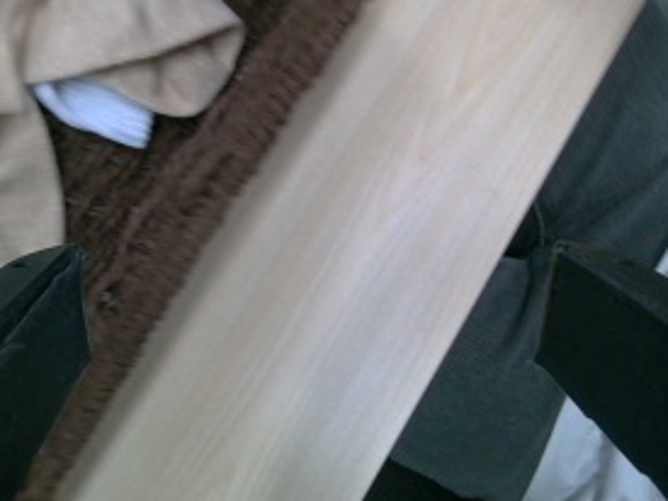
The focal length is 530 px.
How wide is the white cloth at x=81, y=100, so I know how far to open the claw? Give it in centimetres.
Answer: 2.0
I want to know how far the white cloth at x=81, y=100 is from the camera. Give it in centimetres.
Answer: 21.3
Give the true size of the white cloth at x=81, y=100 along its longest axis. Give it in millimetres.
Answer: 46
